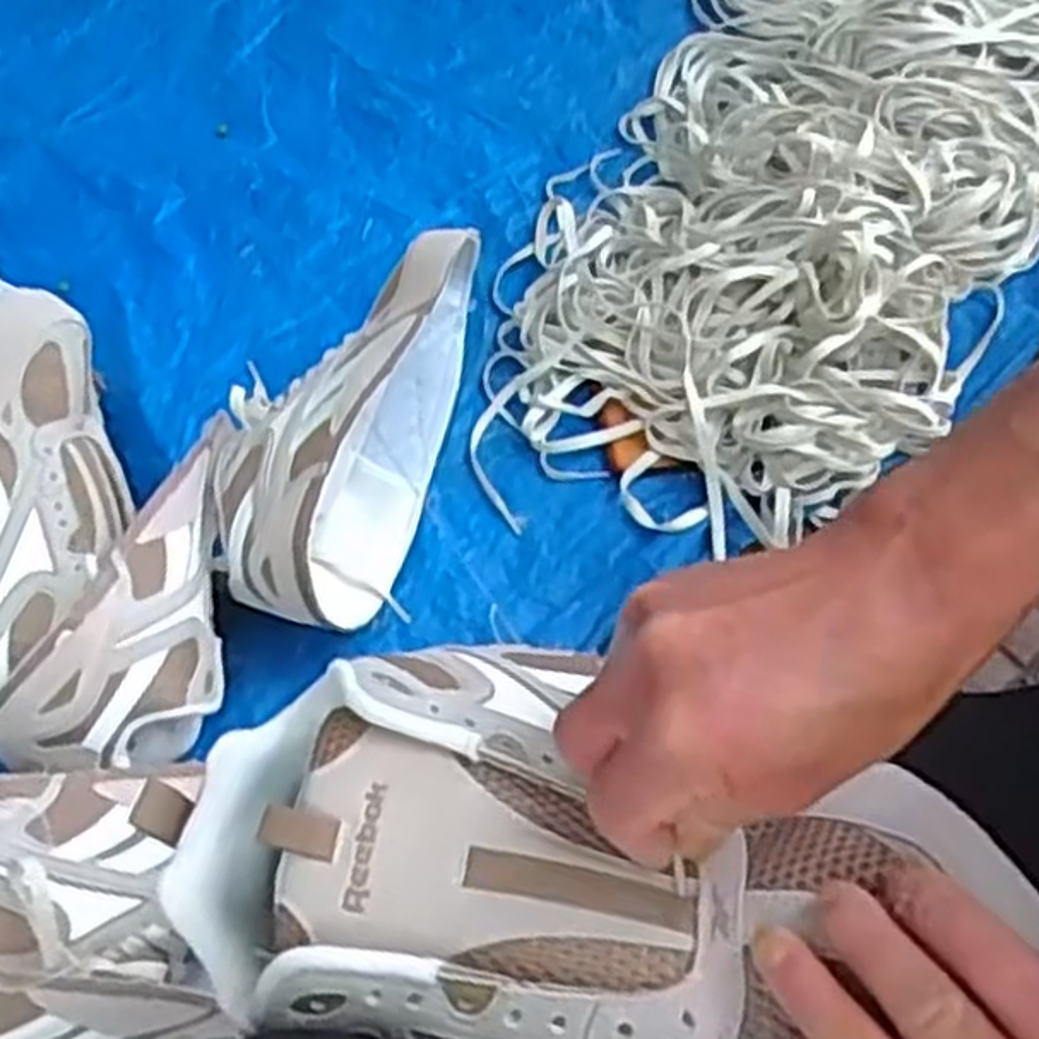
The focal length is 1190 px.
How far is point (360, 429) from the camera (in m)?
0.675
